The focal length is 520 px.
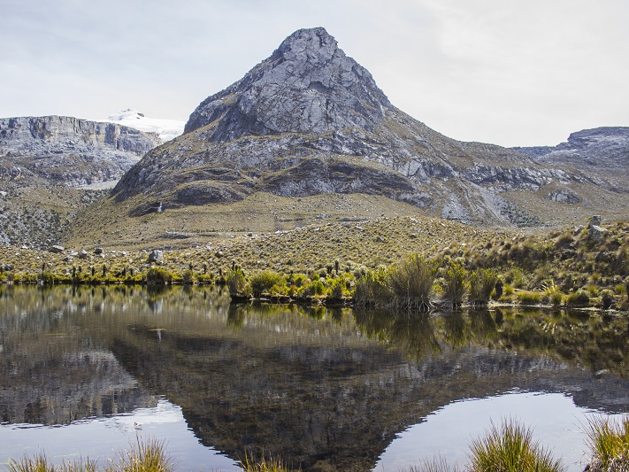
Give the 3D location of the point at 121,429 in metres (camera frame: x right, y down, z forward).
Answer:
(-3.52, 3.52, 9.45)

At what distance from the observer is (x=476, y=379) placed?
488 inches

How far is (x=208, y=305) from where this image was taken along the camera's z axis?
31867mm

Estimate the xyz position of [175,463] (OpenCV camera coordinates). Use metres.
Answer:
(-2.08, 3.40, 7.76)

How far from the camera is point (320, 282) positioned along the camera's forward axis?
113 feet

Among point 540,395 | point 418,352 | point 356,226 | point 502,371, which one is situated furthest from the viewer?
point 356,226

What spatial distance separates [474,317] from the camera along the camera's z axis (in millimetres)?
24342

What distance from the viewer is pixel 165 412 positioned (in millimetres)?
10320

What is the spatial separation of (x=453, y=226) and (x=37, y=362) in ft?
162

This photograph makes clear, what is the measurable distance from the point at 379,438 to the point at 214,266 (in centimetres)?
5384

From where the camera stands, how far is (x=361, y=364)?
14.2 m

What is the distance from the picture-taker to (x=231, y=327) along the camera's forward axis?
71.9 feet

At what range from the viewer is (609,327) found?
1978 centimetres

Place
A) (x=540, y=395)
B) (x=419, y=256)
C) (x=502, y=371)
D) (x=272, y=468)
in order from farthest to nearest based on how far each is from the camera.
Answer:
1. (x=419, y=256)
2. (x=502, y=371)
3. (x=540, y=395)
4. (x=272, y=468)

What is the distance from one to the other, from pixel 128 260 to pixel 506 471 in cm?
6976

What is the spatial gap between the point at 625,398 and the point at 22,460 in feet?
35.2

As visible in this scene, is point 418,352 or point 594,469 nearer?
point 594,469

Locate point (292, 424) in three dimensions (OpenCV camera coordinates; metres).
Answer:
(-0.39, 3.33, 9.19)

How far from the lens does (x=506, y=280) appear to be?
3377 centimetres

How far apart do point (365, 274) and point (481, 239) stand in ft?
50.5

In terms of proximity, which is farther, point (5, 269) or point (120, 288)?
point (5, 269)

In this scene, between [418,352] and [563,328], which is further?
[563,328]

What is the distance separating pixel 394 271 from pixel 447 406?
18.9 metres
